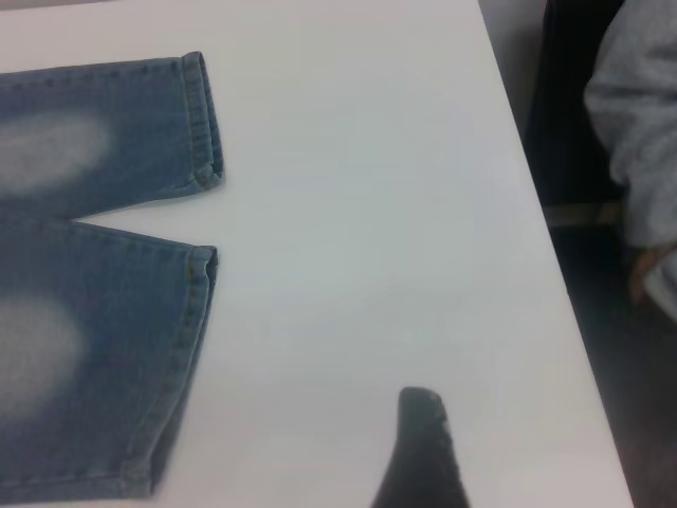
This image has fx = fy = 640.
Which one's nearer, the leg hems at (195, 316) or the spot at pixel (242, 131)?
the leg hems at (195, 316)
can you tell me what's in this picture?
the lower legs of a pair of faded blue jeans lie on a white table, with a dark gripper tip at the bottom and part of a person in a grey sleeve off to the right.
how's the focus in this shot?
it's a bit soft overall, with the person at the right edge looking blurry.
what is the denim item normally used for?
wearing on the legs
